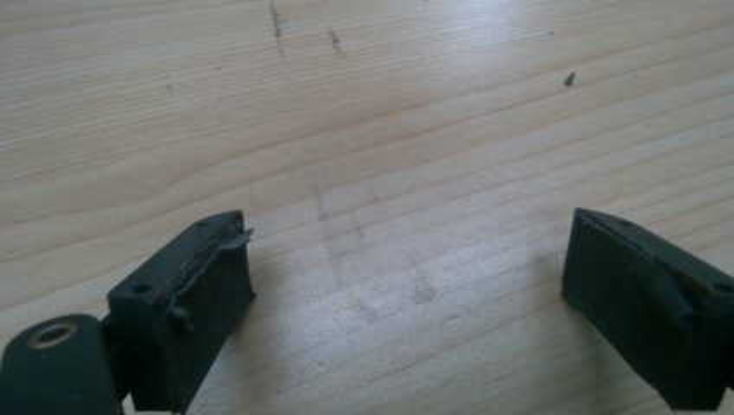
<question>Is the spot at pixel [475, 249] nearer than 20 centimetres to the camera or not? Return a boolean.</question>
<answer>true</answer>
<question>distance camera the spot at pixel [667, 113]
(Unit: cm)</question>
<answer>13.1 centimetres</answer>
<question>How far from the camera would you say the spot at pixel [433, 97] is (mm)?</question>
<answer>135 millimetres</answer>
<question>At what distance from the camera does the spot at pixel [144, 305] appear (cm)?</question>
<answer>5.7 centimetres</answer>
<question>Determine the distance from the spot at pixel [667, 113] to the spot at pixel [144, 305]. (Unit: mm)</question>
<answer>165 millimetres</answer>
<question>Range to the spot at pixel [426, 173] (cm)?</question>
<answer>12.1 centimetres</answer>
